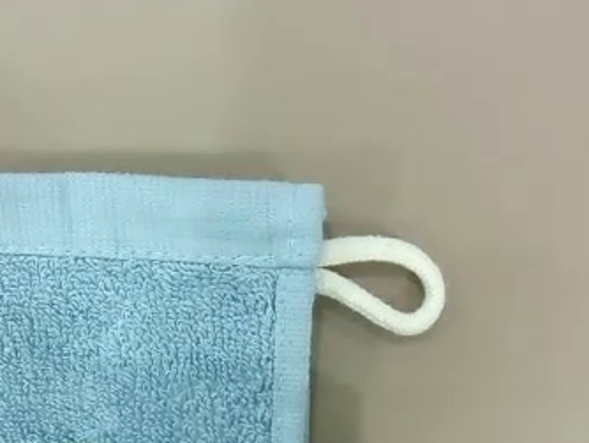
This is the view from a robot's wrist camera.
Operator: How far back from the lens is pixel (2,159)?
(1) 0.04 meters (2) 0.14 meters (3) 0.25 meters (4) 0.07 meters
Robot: 2
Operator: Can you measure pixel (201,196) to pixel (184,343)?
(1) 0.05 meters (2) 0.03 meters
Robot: 2
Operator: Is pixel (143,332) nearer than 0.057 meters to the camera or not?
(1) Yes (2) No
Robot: 2
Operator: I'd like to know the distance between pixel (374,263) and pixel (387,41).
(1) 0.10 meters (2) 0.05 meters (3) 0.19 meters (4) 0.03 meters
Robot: 2
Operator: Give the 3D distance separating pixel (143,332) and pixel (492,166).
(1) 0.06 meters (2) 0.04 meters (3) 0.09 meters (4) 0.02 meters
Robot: 3
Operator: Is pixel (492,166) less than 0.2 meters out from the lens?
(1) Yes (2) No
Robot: 1
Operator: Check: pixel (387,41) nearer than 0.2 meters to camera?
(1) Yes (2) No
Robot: 1
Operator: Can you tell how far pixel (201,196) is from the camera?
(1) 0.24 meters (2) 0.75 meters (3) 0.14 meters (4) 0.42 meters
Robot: 3
